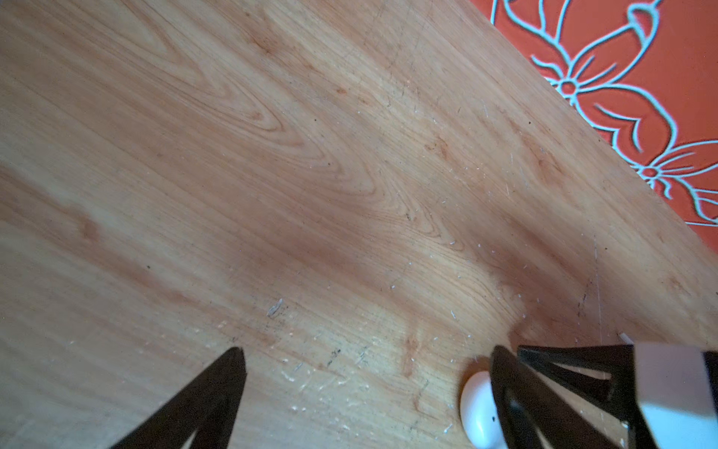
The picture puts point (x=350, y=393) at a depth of seventeen centimetres.
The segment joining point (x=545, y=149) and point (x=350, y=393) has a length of thirty-six centimetres.
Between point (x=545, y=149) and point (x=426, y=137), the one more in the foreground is point (x=426, y=137).
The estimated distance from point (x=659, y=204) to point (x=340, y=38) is sixty centimetres.
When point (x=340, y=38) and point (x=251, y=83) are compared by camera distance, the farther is point (x=340, y=38).
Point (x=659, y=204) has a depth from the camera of forty-five centimetres.
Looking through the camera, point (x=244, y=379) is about ten centimetres away.
